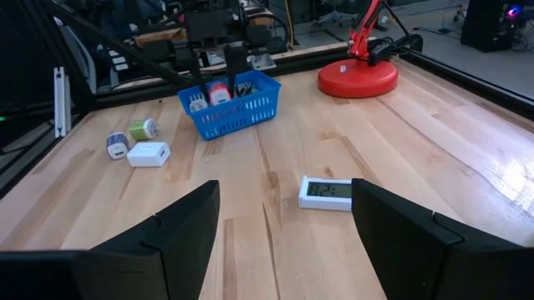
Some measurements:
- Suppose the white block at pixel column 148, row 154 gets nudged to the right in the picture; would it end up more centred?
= yes
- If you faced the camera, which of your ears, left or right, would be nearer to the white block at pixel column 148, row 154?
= right
